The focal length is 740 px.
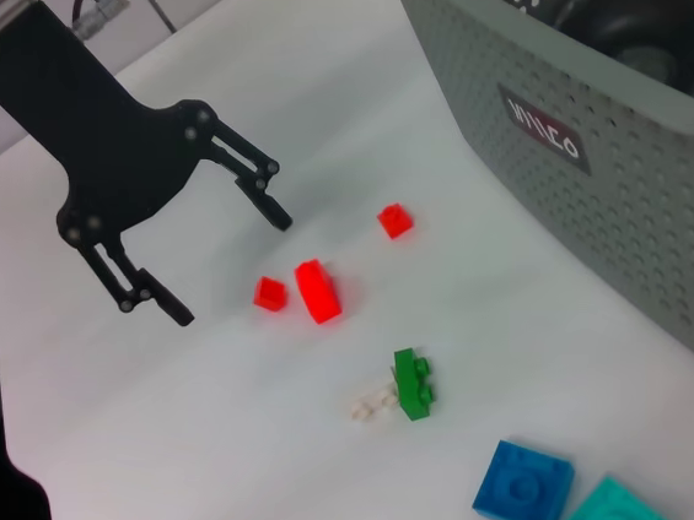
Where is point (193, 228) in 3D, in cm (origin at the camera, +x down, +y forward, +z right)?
(-2.2, 53.0, -10.9)

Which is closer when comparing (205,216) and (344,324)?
(344,324)

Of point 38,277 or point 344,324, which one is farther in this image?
point 38,277

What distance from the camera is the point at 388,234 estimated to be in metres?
0.432

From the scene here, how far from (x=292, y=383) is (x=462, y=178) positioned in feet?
0.510

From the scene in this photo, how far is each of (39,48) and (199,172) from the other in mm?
272

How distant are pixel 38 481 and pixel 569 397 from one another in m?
0.313

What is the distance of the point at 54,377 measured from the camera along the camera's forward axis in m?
0.499

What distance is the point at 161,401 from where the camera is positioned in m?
0.439

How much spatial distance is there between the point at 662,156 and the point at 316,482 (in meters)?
0.223

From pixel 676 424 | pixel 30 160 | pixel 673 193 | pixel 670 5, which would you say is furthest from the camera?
pixel 30 160

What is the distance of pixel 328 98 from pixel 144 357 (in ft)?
0.755

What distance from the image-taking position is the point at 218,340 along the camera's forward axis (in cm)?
44.9

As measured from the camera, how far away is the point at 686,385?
0.306m

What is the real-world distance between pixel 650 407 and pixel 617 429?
0.016 m

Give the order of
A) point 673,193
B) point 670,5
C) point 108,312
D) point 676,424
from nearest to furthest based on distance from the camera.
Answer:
1. point 673,193
2. point 676,424
3. point 670,5
4. point 108,312

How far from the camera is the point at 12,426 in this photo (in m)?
0.489

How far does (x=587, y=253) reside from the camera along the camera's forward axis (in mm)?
343

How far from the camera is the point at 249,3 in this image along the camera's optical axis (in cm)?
71.5

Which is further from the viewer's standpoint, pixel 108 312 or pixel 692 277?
pixel 108 312

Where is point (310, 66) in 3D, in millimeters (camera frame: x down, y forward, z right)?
(-154, 594, -29)

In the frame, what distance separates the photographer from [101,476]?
42.5cm

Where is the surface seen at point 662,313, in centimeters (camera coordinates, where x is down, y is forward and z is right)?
(2.2, 30.6, 13.0)
